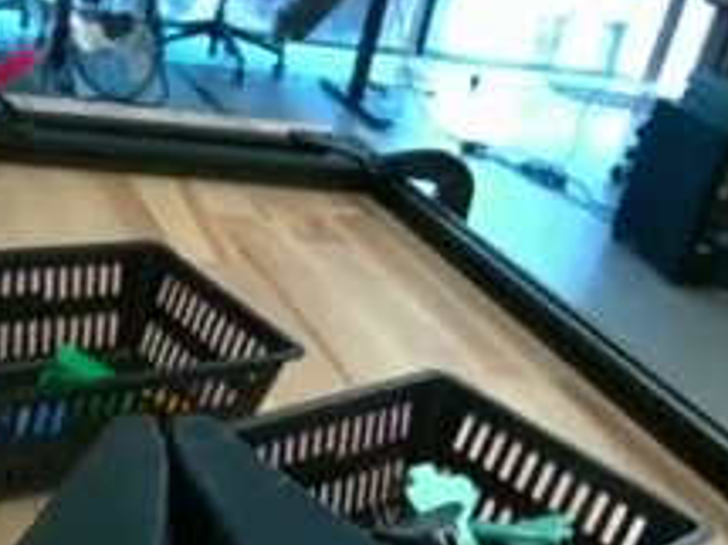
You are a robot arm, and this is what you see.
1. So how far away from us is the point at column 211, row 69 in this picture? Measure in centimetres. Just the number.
404.1
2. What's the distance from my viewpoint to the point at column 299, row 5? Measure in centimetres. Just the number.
407.6
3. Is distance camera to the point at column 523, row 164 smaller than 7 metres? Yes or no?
yes
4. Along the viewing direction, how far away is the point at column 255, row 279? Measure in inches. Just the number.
25.1
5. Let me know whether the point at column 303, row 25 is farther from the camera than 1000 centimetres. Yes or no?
no
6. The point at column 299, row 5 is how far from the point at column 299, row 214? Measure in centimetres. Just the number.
344.7
